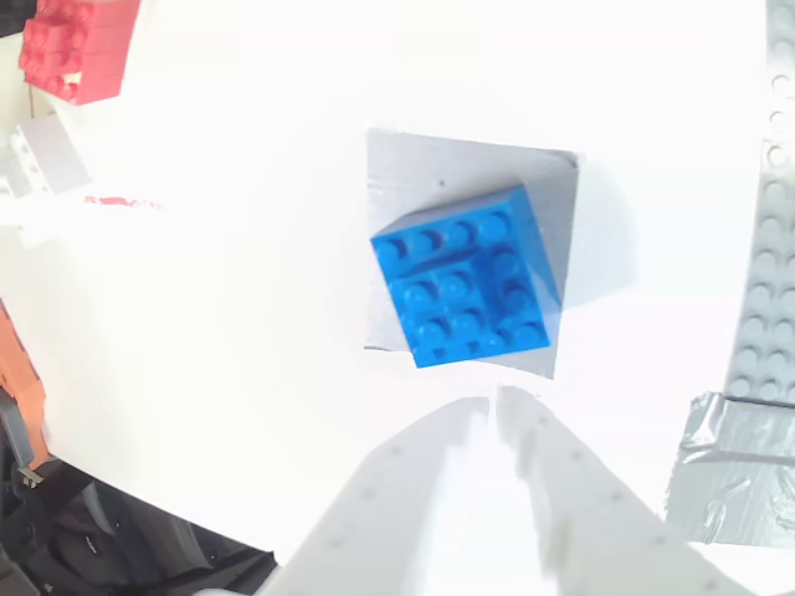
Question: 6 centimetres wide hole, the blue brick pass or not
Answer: Yes

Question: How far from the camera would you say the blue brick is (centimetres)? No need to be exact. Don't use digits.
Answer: Fourteen centimetres

